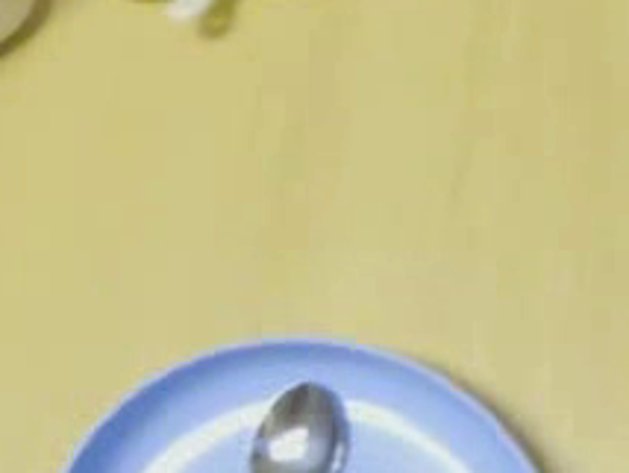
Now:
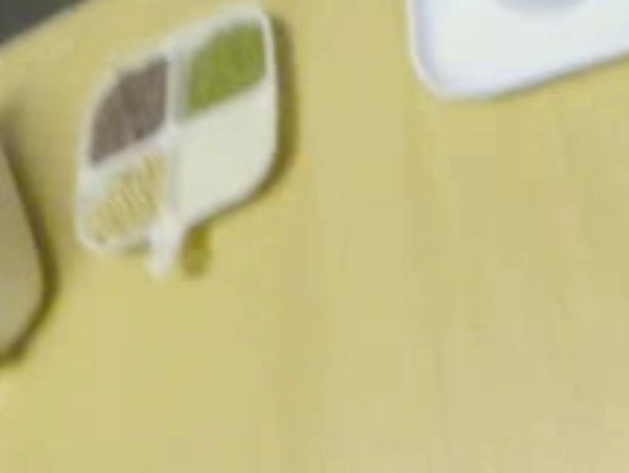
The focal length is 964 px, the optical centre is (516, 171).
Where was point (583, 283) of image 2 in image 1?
[622, 148]
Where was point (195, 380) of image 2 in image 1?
[170, 145]
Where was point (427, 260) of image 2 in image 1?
[466, 87]
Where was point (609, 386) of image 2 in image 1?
[623, 248]
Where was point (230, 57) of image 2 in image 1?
out of view
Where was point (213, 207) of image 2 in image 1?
out of view
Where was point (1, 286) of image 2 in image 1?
out of view
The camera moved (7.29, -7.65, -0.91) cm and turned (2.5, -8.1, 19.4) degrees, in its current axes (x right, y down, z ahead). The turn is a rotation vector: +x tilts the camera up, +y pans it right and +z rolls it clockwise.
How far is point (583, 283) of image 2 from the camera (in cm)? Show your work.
Match in image 1: (622, 148)
Lens distortion: too large to triangulate
Depth ≈ 42.7 cm
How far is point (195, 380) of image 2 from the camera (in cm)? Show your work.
Match in image 1: (170, 145)
Lens distortion: too large to triangulate
Depth ≈ 48.4 cm
